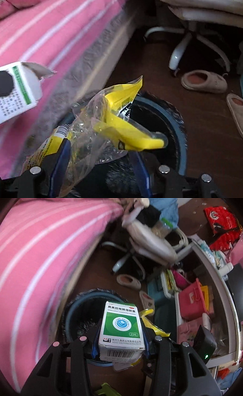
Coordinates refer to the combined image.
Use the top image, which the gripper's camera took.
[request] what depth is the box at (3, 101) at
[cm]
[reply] 8.6
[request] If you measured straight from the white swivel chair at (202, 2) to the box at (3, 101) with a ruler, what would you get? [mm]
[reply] 564
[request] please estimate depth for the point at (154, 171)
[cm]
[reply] 7.5
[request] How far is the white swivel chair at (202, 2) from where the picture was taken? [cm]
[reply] 36.3
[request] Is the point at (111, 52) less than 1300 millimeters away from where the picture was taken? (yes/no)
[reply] yes
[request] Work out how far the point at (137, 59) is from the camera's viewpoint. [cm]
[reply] 85.4
